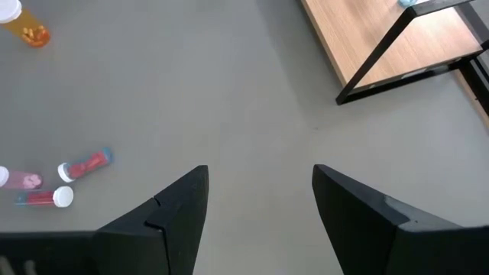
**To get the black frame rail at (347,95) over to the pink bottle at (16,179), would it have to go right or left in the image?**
Left.

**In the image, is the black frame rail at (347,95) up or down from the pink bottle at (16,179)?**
Up.

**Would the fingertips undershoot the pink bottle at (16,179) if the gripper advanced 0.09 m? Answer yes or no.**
Yes.

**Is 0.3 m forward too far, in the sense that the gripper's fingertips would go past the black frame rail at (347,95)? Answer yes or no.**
Yes.

